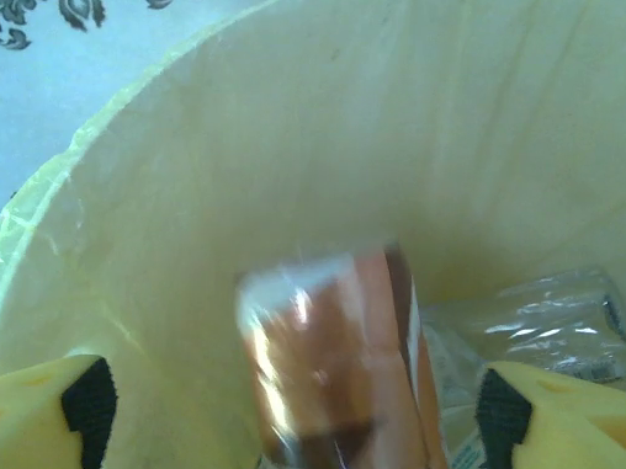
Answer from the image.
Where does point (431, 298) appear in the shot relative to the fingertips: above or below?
above

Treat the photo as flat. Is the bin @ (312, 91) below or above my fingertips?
above

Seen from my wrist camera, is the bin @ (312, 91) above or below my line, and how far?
up 3.0 cm

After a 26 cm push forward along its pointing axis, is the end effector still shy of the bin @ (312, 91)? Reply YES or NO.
NO

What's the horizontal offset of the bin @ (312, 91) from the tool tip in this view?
right 0.6 cm

